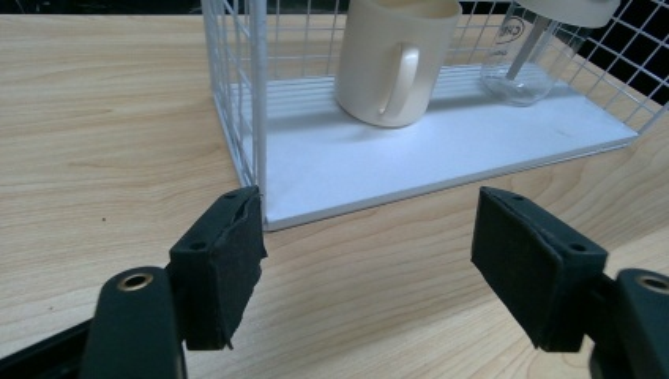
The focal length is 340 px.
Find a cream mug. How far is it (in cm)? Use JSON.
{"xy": [395, 60], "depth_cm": 23.7}
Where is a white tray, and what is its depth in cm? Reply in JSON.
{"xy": [441, 149], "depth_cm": 28.2}
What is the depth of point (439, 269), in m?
0.22
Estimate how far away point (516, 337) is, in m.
0.20
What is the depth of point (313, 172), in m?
0.24
